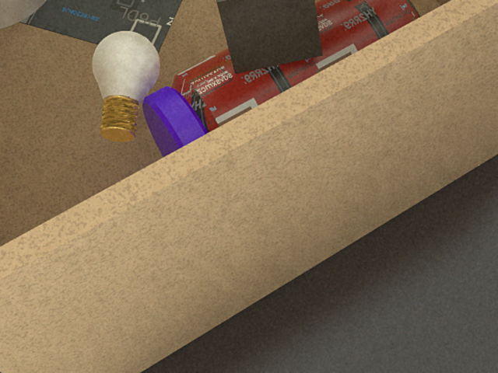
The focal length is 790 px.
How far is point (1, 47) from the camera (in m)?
0.45
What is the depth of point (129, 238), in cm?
24.3
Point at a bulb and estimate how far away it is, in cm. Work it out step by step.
Pixel: (124, 81)
Edge pixels: (122, 31), (135, 136)
Span in the image = √((135 − 122)² + (136 − 31)²) = 106 px
Physical span ≈ 5.0 cm
Distance = focal length × physical span / span in the image = 790 × 5.0 / 106 = 37.3 cm
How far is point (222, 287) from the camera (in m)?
0.34
